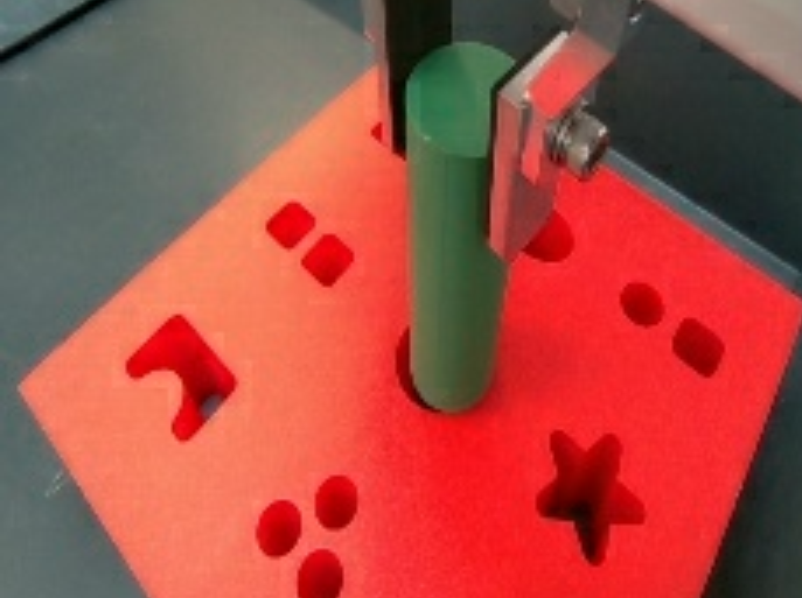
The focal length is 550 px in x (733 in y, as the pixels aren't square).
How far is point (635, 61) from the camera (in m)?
0.312
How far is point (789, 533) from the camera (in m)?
0.201
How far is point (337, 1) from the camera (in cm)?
42.8
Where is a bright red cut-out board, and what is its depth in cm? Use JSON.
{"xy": [320, 543], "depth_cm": 18.2}
